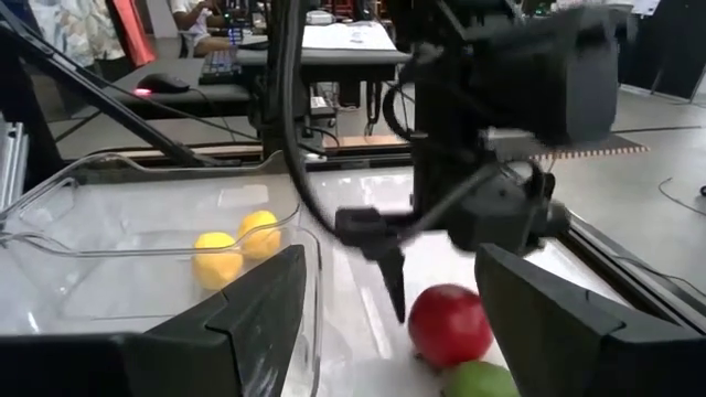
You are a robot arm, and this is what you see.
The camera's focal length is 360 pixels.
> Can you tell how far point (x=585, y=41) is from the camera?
178 millimetres
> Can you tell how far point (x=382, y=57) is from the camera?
1120 millimetres
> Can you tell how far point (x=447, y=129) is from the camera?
254 millimetres
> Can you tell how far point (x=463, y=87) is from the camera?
239 millimetres
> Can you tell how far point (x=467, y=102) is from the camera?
238 millimetres
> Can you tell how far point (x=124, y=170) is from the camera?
541 millimetres
